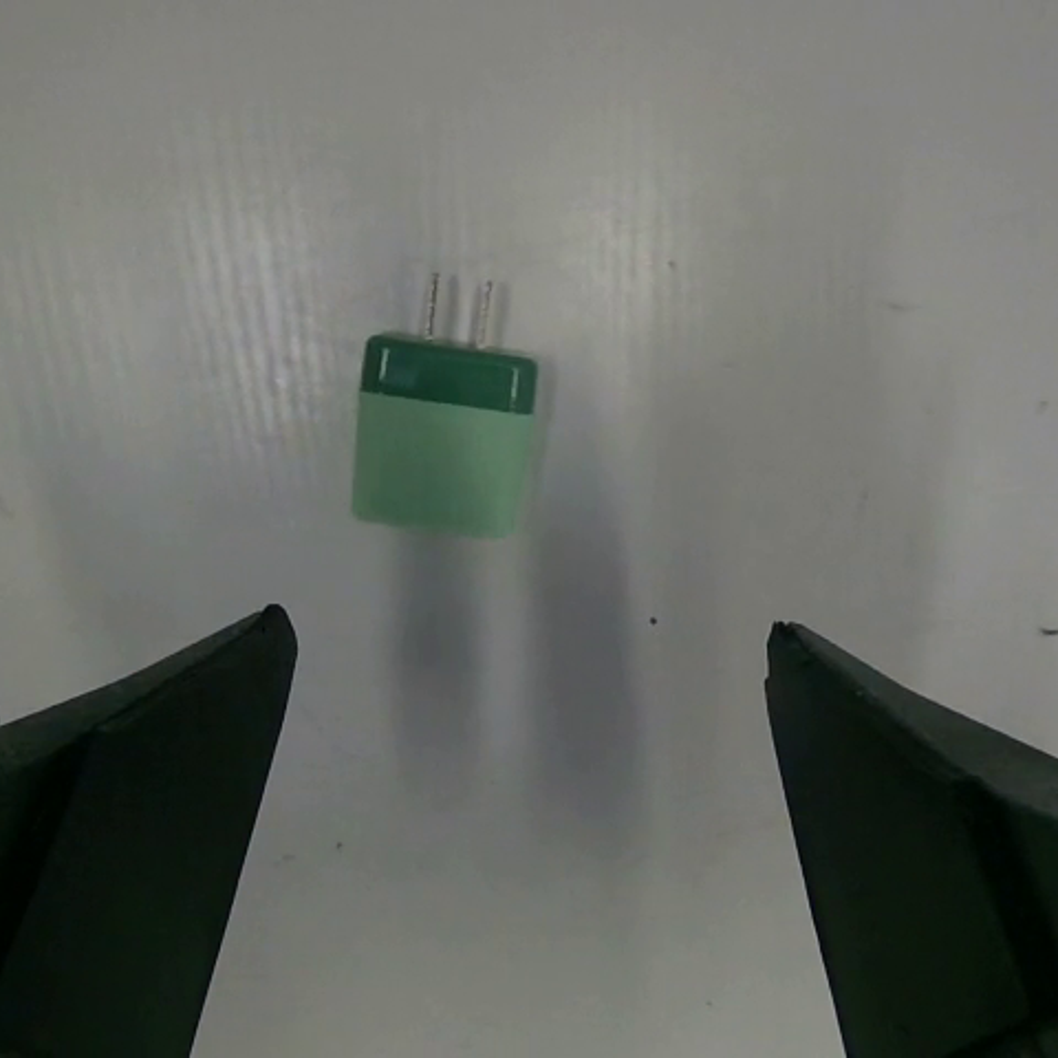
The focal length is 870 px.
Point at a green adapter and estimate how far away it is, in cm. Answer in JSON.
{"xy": [444, 435], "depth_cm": 20.6}
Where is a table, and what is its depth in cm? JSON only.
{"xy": [895, 265], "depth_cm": 23.0}
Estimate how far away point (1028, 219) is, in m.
0.230
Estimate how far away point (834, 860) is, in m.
0.113
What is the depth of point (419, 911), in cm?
26.5
